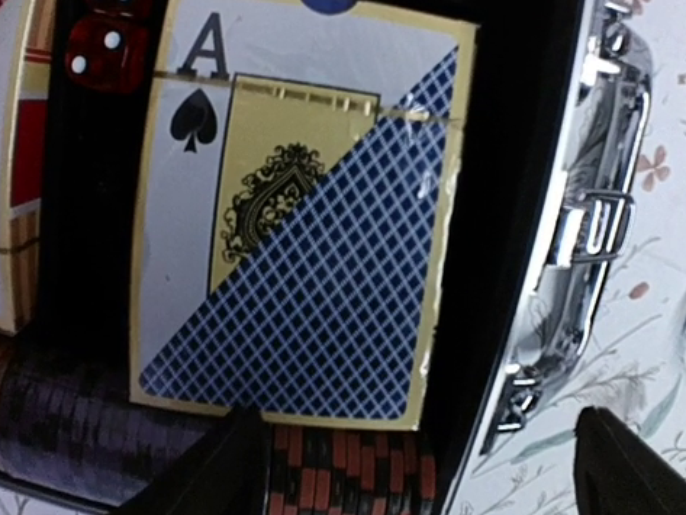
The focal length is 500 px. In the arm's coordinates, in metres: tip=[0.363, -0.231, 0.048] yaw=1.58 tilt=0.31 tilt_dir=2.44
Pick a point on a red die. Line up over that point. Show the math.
Red die: pixel (108, 47)
Going straight down, the gripper lands at: (412, 411)
Gap right in the image ≈ -0.063 m
Gap up in the image ≈ 0.080 m
Image right, in the arm's axes = (cos(yaw), sin(yaw)) = (cos(1.58), sin(1.58)) = (-0.009, 1.000)
Image up, in the arm's axes = (-sin(yaw), cos(yaw)) = (-1.000, -0.009)
Move = gap right × image right + gap up × image up = -0.063 × (-0.009, 1.000) + 0.080 × (-1.000, -0.009) = (-0.079, -0.064) m
Target = tip + move = (0.363, -0.231) + (-0.079, -0.064) = (0.284, -0.295) m
Length of the move = √((-0.079)² + (-0.064)²) = 0.102 m
Lined up before the move (within 0.02 m)? 0.102 ≥ 0.02, so no
